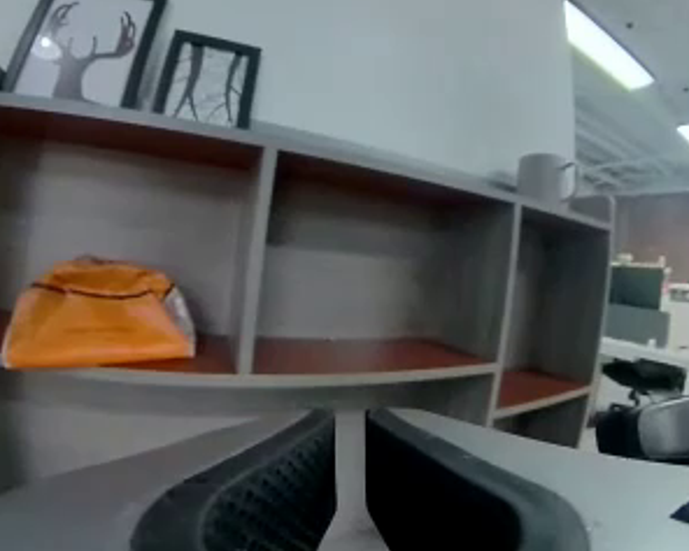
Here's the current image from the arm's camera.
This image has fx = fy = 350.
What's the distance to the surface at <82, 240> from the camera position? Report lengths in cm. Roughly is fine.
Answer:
34 cm
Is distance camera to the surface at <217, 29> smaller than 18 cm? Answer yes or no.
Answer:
no
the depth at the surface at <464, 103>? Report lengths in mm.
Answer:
522 mm
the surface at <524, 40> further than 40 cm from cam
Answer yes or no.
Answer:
yes
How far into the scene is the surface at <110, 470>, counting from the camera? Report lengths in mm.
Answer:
68 mm
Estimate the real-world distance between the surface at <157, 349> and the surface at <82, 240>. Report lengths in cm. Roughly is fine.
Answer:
17 cm
